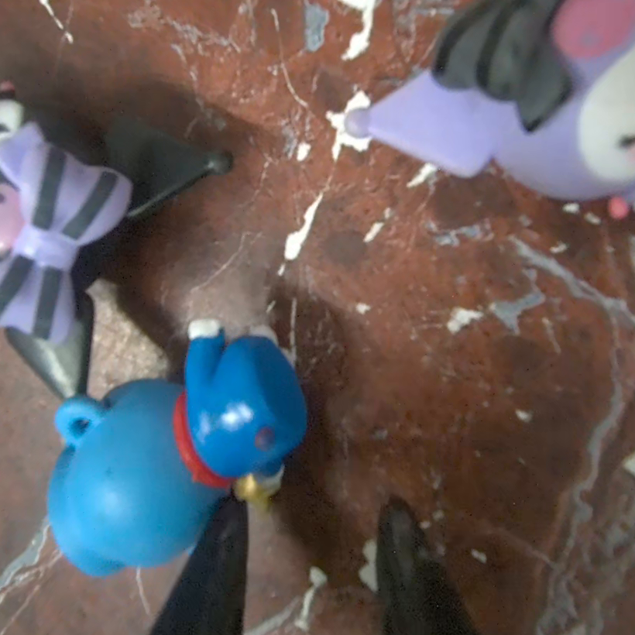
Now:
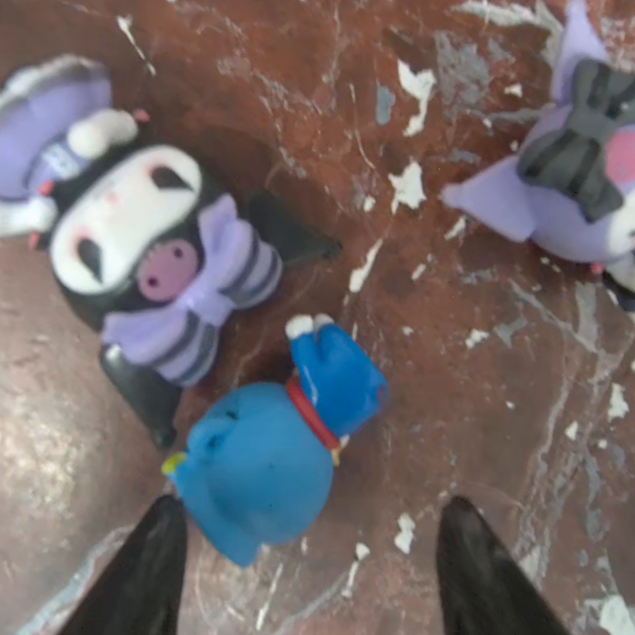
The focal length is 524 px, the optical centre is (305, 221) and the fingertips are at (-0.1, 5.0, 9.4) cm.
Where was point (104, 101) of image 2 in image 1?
out of view
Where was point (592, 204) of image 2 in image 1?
[522, 100]
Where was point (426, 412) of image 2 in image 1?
[393, 414]
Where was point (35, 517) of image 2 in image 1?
[4, 479]
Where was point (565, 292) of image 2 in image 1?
[611, 253]
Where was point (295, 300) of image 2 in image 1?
[220, 271]
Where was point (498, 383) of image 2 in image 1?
[500, 384]
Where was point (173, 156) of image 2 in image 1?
[1, 116]
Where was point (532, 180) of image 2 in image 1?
[445, 79]
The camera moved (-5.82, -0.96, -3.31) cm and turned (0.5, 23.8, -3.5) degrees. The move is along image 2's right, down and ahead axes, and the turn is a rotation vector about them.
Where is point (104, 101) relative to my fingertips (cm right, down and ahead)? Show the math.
Match in image 1: out of view, so can't triangulate
Estimated depth: about 10.1 cm
Right of the camera = (x - centre x) * depth / focal length = (104 - 305) * 10.1 / 524 = -3.9 cm
Down from the camera = (y - centre y) * depth / focal length = (101 - 221) * 10.1 / 524 = -2.3 cm
Offset = (right, down, depth) - fingertips = (-3.9, -2.3, 10.1) - (-0.1, 5.0, 9.4) = (-3.8, -7.3, 0.7) cm
Between the fingers? no
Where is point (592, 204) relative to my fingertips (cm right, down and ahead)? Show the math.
Match in image 1: (522, 100)
Lens distortion: small
Corrected for the turn = (522, 100) rotated by (-0.5, -23.8, 3.5) degrees = (299, 120)
Parallax in x = 299 - 592 = -293 px
Pixels from centre = 299 - 305 = -6 px
Depth = (focal length * move right - pixels from centre * move ahead) / parallax = (524 * (-5.82) - (-6) * (-3.31)) / (-293) = (-3049.68 - 19.86) / (-293) = -3069.54 / (-293) = 10.5 cm
Right of the camera = (x - centre x) * depth / focal length = (592 - 305) * 10.5 / 524 = 5.8 cm
Down from the camera = (y - centre y) * depth / focal length = (204 - 221) * 10.5 / 524 = -0.3 cm
Offset = (right, down, depth) - fingertips = (5.8, -0.3, 10.5) - (-0.1, 5.0, 9.4) = (5.9, -5.3, 1.1) cm
Between the fingers? no
